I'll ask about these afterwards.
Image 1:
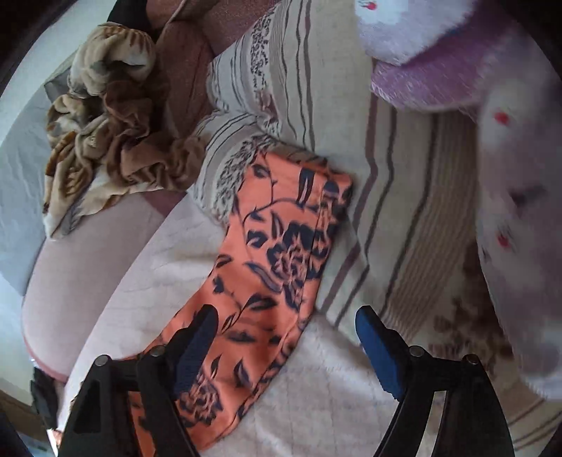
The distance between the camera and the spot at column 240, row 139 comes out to 0.23 meters.
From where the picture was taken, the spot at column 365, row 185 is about 0.12 meters away.
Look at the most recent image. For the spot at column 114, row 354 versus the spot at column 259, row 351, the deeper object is the spot at column 114, row 354.
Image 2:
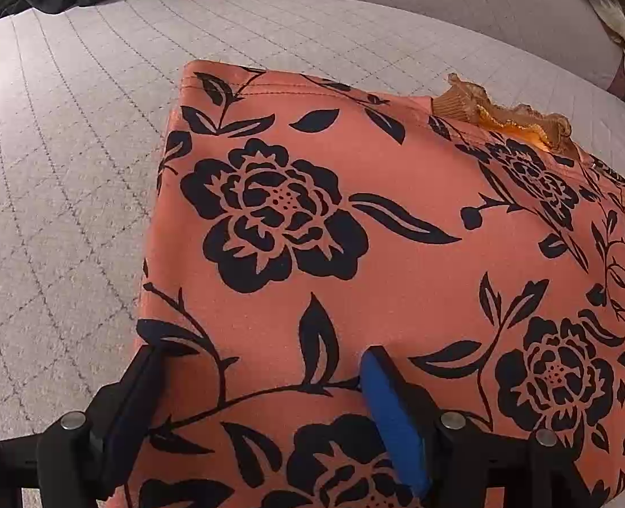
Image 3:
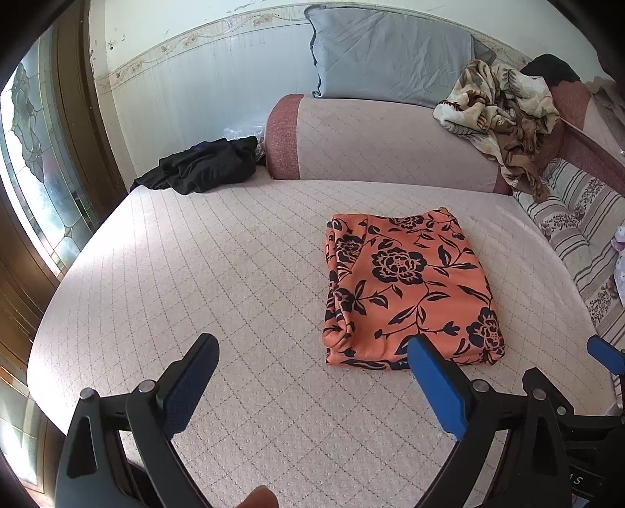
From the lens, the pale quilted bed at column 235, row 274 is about 0.38 meters away.
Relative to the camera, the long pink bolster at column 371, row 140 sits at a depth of 0.58 meters.
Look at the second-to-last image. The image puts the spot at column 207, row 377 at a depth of 0.11 meters.
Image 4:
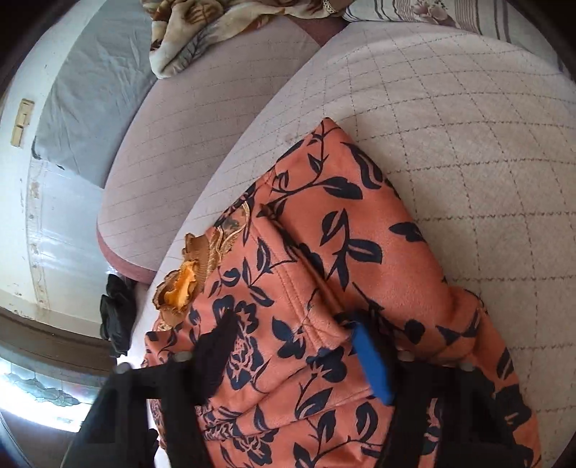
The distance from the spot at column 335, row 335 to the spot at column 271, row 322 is 0.05 meters.
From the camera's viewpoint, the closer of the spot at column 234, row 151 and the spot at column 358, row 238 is the spot at column 358, row 238.
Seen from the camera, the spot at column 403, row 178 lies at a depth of 0.12 meters.
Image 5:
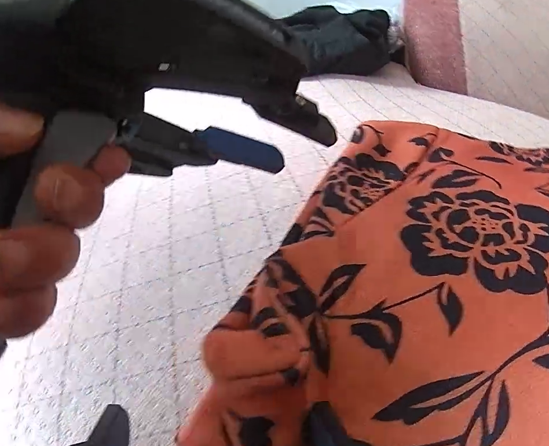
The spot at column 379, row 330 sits 0.15 meters from the camera.
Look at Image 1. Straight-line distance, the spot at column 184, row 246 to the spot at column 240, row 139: 0.18 meters.
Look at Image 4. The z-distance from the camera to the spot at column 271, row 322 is 0.14 meters.
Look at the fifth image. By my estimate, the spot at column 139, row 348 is 0.19 meters from the camera.
